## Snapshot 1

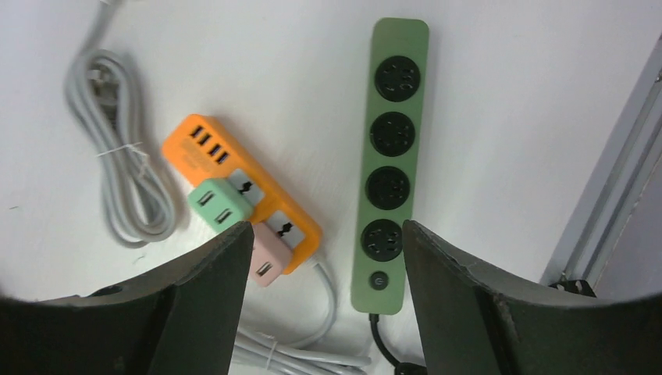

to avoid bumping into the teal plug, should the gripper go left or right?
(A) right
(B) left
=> A
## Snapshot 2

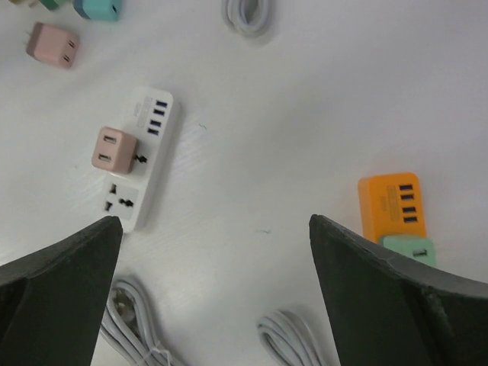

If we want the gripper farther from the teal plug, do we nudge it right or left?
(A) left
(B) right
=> A
